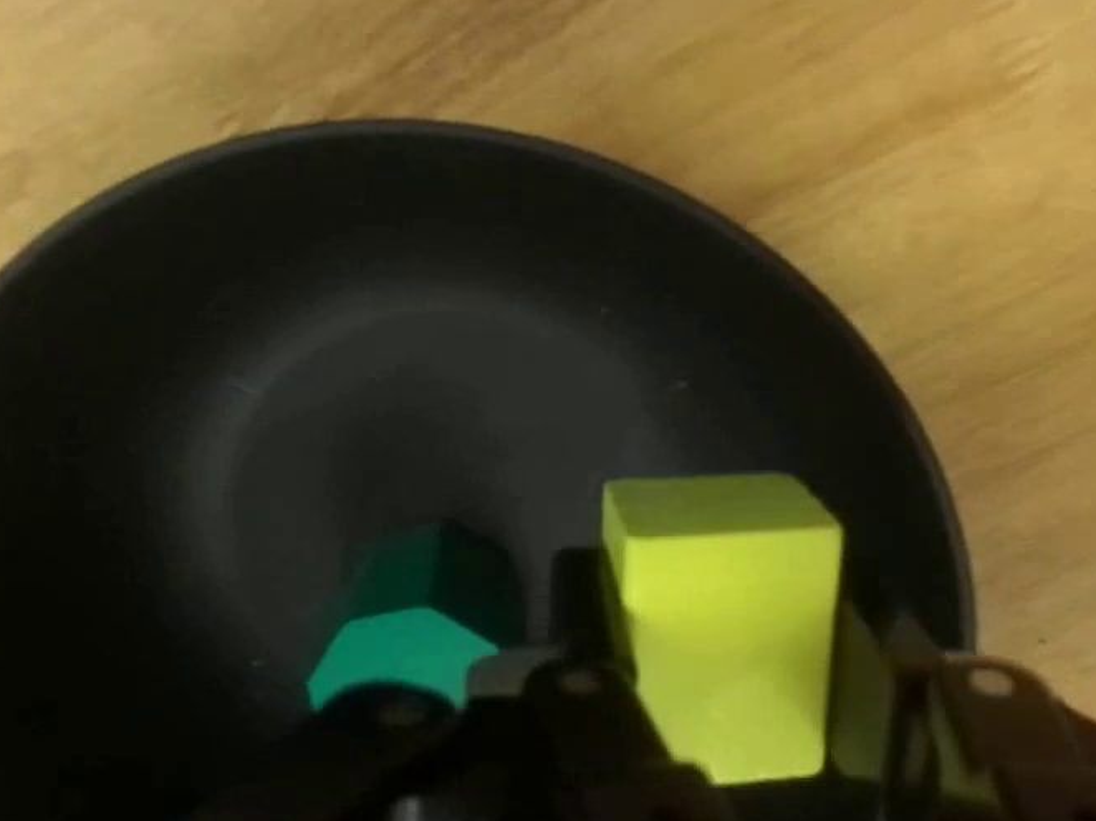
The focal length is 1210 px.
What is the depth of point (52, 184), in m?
0.233
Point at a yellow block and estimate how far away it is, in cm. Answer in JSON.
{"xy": [739, 651], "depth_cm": 15.6}
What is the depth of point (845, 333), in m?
0.165
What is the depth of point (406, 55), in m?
0.222
